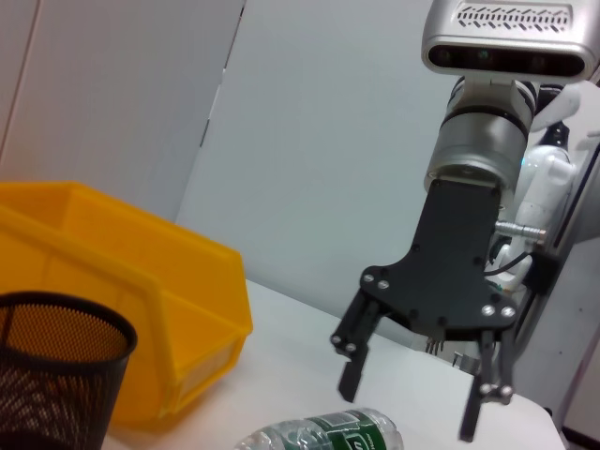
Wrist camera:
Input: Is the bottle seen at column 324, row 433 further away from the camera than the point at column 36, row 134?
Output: No
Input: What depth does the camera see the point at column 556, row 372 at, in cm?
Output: 200.2 centimetres
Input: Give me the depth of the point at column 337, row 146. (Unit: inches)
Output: 32.2 inches
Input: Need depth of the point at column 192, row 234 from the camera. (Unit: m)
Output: 0.515 metres
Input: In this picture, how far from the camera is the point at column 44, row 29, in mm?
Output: 481 millimetres
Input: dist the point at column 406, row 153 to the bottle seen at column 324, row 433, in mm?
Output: 493 millimetres
